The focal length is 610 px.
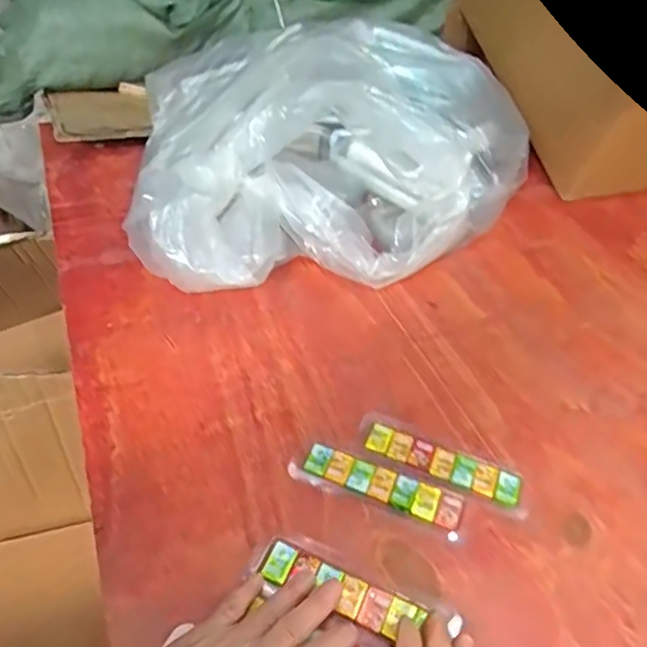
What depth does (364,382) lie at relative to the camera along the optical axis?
0.532 meters

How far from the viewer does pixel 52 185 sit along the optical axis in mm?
715

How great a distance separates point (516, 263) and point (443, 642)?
421 millimetres

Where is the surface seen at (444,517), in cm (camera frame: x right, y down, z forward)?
(8.7, 13.9, 43.5)

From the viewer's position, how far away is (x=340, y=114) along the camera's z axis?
62.1 cm

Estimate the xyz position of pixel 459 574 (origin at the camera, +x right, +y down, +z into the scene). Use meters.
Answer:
(0.093, 0.172, 0.417)

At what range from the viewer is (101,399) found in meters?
0.495

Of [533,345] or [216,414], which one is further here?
[533,345]

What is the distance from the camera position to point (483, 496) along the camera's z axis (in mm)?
457

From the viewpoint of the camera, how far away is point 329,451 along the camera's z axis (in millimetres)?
469

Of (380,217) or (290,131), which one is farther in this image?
(380,217)

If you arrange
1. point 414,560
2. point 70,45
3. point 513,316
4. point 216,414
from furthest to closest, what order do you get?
point 70,45, point 513,316, point 216,414, point 414,560

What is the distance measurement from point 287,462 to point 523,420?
0.669ft

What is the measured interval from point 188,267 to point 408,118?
251 millimetres

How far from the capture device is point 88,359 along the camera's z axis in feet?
1.722

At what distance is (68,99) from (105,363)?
0.504 metres

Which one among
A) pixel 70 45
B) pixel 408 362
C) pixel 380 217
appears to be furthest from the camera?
pixel 70 45

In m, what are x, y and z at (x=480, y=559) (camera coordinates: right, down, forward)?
(0.109, 0.165, 0.425)

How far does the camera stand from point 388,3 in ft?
3.046

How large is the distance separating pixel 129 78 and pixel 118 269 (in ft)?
1.281

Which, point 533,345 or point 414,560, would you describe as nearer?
point 414,560

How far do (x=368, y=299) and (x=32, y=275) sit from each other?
69.5 cm

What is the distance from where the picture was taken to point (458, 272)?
2.122 ft
